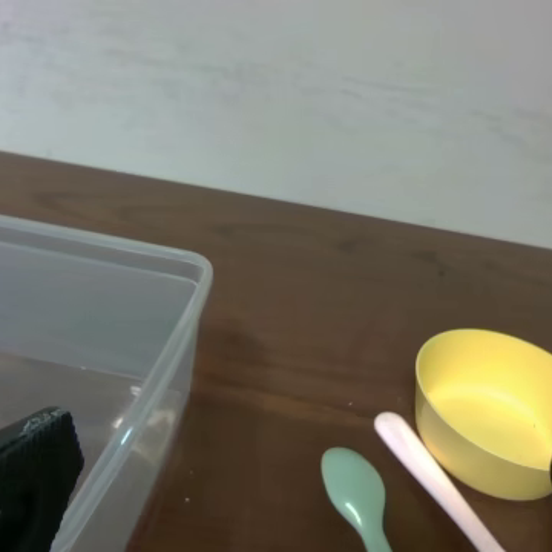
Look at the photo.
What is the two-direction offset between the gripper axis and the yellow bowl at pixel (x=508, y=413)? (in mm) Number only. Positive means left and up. [-139, -162]
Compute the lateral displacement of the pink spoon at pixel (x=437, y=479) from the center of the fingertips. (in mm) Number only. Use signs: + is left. -74
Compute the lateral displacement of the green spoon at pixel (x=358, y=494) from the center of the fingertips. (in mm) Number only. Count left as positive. -27
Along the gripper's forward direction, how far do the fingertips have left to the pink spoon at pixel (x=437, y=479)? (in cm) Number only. 14.0
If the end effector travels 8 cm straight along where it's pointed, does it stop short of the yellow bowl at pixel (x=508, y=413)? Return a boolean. True
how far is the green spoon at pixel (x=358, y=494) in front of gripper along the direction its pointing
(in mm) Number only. 127
